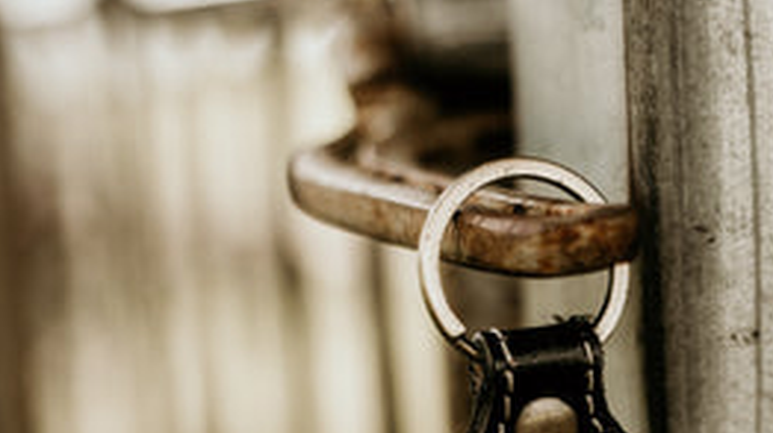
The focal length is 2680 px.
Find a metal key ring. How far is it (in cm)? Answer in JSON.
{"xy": [455, 204], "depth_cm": 39.7}
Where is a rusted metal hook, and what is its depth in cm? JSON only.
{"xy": [476, 225], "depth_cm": 39.2}
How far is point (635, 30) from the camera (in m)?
0.41
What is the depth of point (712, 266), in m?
0.41
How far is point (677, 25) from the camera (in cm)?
40.7
